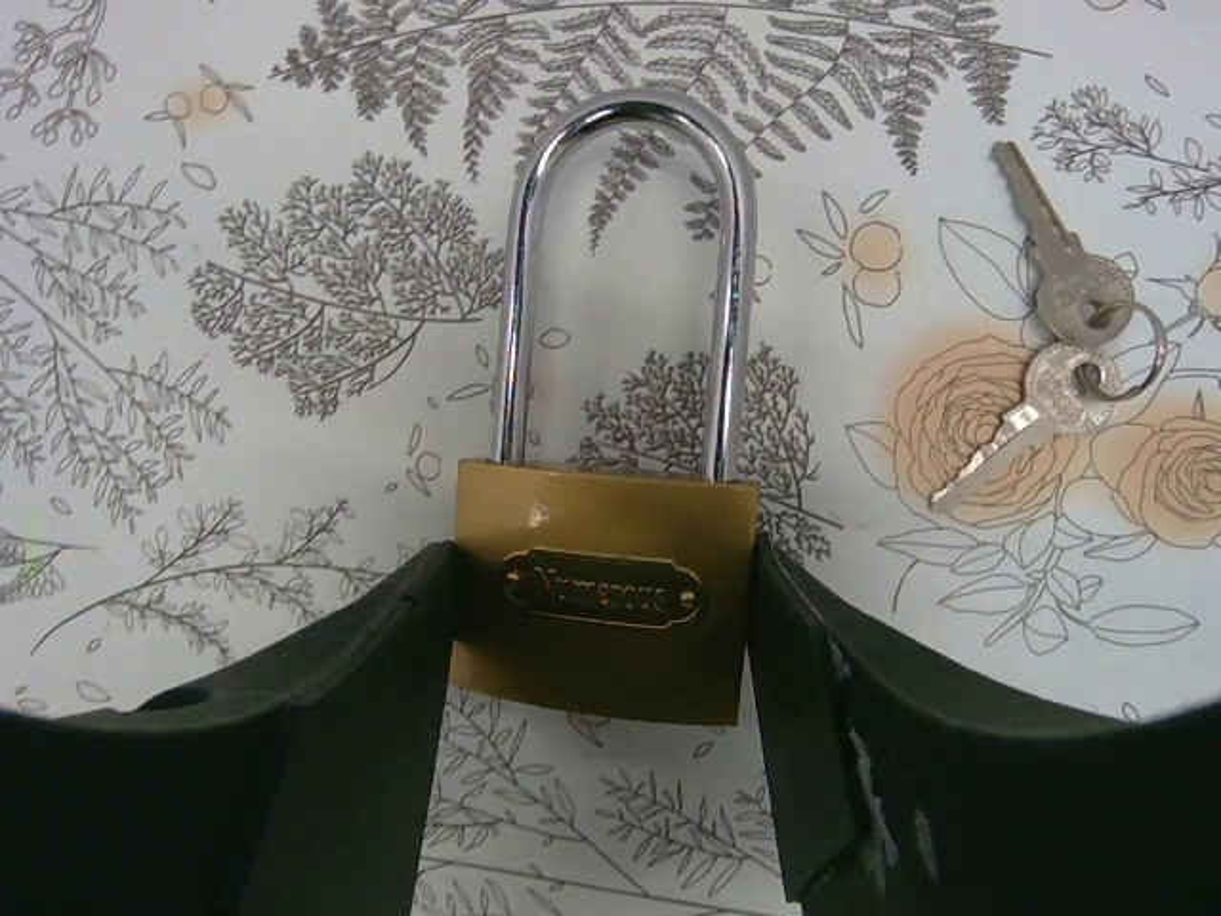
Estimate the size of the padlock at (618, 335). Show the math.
Actual span ≈ 12.1 cm
Opposite edges: (592, 715), (636, 90)
Apparent span = √((636 − 592)² + (715 − 90)²) = 627 px
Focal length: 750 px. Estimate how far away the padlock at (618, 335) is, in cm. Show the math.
Depth = focal length × actual span ÷ apparent span = 750 × 12.1 ÷ 627 = 14.5 cm
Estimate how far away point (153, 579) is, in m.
0.173
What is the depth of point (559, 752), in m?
0.164
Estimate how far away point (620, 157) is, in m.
0.159
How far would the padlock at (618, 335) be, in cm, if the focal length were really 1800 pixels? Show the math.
Depth = focal length × actual span ÷ apparent span = 1800 × 12.1 ÷ 627 = 34.7 cm
